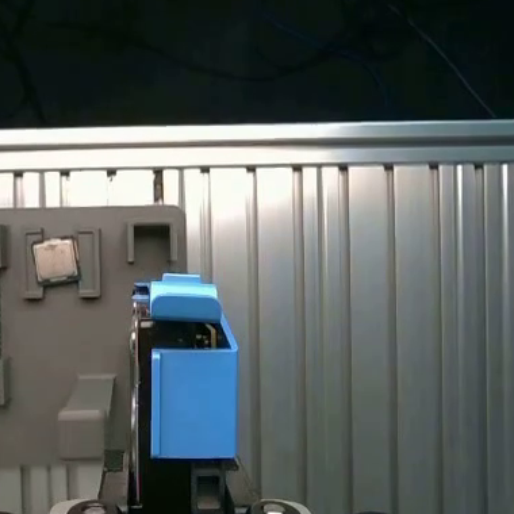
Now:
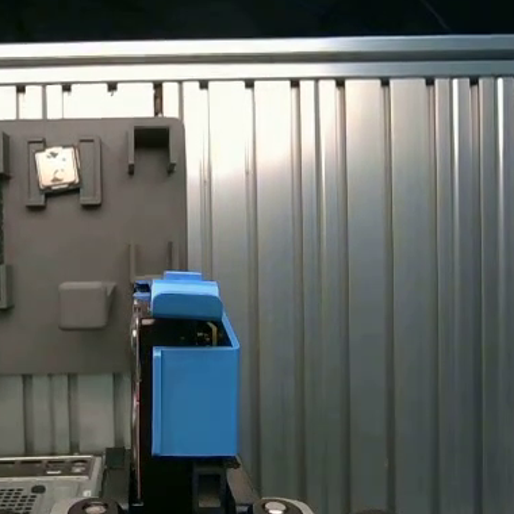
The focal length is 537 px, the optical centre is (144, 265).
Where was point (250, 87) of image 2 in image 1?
[252, 172]
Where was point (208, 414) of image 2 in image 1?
moved
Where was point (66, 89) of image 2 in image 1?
[65, 175]
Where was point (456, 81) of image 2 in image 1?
[460, 167]
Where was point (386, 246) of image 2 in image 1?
[389, 334]
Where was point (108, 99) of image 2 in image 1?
[108, 185]
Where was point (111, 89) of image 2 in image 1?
[110, 175]
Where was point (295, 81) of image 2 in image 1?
[297, 168]
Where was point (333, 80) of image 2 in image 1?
[336, 166]
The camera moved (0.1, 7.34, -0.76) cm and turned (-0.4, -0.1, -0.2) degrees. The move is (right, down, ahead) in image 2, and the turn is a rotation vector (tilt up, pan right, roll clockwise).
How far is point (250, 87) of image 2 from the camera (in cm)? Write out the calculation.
Same point in image 1: (252, 172)
Lens distortion: small
Without the rotation = (252, 172) rotated by (0.4, 0.1, 0.2) degrees = (253, 168)
Disparity in y = 168 − 87 = 81 px
Pixels from centre = 168 − 265 = -97 px
Depth = (focal length × move down − pixels from centre × move ahead) / disparity = (537 × 7.34 − (-97) × (-0.76)) / 81 = (3941.58 − 73.72) / 81 = 3867.86 / 81 = 47.8 cm
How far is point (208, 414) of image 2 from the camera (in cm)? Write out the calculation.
Same point in image 1: it moved, so can't triangulate
Depth ≈ 11.8 cm
